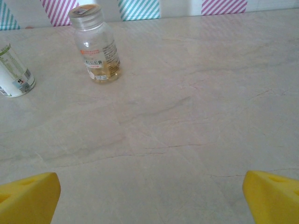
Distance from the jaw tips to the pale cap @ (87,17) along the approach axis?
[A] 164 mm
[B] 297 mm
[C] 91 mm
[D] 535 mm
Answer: [A] 164 mm
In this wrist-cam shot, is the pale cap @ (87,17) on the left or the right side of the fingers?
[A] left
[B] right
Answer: [A] left
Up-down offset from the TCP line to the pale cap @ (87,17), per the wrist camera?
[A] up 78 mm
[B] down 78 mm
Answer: [A] up 78 mm
